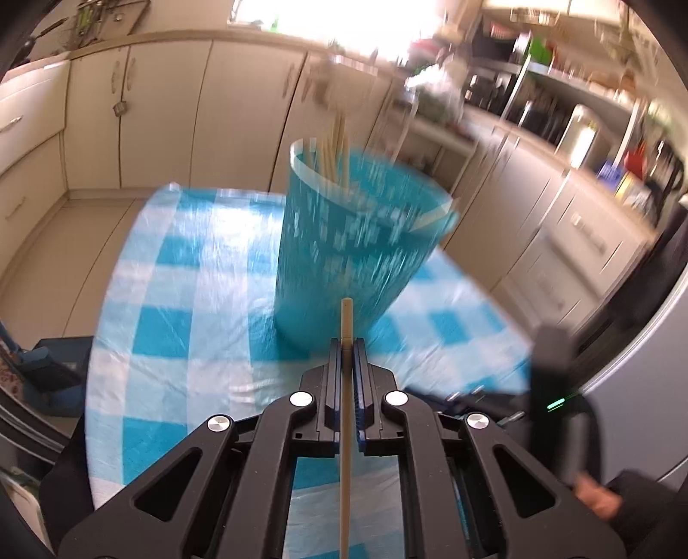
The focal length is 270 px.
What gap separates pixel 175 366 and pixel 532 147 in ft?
3.587

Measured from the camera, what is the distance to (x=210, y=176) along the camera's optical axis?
986mm

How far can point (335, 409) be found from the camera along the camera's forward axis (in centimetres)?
7.6

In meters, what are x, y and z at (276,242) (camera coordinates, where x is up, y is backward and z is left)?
(0.049, -0.342, 0.087)

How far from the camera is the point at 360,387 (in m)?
0.087

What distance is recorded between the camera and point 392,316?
0.315 m

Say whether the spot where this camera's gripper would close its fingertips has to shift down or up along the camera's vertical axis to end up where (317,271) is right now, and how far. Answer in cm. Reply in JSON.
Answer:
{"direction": "up", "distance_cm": 4.0}

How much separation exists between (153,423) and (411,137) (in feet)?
4.027

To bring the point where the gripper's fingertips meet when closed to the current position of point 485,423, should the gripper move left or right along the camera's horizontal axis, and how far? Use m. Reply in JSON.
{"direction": "right", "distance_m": 0.043}

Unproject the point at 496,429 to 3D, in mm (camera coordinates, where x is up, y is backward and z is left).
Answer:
(-44, -59, -45)

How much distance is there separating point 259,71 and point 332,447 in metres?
1.100

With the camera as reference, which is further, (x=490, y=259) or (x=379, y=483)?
(x=490, y=259)

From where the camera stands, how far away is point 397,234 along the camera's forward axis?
144 mm

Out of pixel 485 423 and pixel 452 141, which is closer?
pixel 485 423

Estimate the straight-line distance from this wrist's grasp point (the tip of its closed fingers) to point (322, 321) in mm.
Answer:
77

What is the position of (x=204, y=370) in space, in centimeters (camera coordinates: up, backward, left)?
(-7.5, -19.1, 11.5)

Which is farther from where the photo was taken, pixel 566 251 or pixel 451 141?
pixel 451 141

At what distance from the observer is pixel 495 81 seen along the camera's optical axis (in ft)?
2.937

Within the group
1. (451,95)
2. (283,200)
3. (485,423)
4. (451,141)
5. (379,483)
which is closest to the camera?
(485,423)

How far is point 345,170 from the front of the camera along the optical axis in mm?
228

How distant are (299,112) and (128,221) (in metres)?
0.842

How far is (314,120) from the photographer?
92.4 centimetres

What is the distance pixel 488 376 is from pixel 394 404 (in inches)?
10.91

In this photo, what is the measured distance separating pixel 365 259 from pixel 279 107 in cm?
99.2

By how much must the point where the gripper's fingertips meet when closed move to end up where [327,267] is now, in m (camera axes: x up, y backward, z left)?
(0.042, -0.038, 0.009)

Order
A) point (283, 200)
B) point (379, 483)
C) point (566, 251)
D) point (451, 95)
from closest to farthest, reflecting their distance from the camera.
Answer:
point (379, 483) < point (283, 200) < point (566, 251) < point (451, 95)

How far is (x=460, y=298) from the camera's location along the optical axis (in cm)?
38.3
